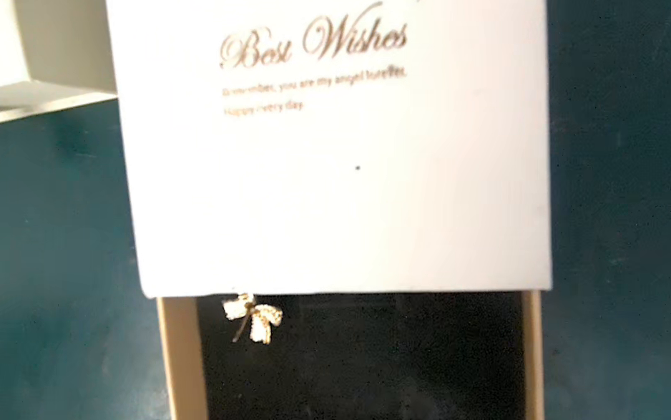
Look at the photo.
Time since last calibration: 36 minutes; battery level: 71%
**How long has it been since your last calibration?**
36 minutes

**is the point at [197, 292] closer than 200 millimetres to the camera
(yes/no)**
Yes.

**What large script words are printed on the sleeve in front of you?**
Best Wishes

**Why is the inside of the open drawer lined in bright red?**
The inside of the open drawer is black, not bright red.

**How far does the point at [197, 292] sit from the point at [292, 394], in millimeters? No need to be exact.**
Roughly 39 millimetres.

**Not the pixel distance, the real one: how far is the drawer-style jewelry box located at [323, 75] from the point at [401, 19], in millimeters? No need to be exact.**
About 19 millimetres apart.

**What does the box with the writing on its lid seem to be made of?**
Cardboard or stiff paper

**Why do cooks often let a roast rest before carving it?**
Resting helps the meat hold on to its juices when it is cut.

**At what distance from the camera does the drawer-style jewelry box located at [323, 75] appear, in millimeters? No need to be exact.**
Somewhere near 106 millimetres.

